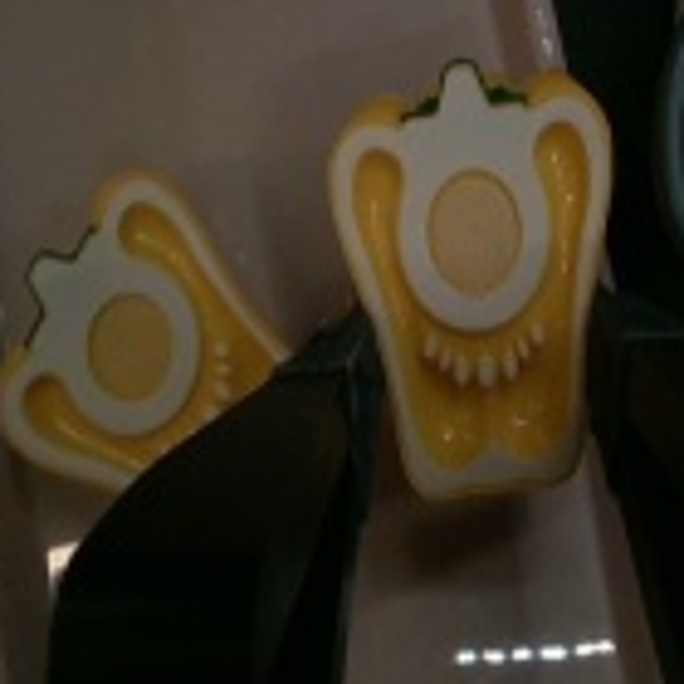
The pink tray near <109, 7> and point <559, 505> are 15.6 cm apart.
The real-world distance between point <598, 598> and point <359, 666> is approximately 6.3 cm.
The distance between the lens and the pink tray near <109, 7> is 20.9 cm.
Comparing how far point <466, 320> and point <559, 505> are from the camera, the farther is point <559, 505>.
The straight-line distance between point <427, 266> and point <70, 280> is 9.3 cm.
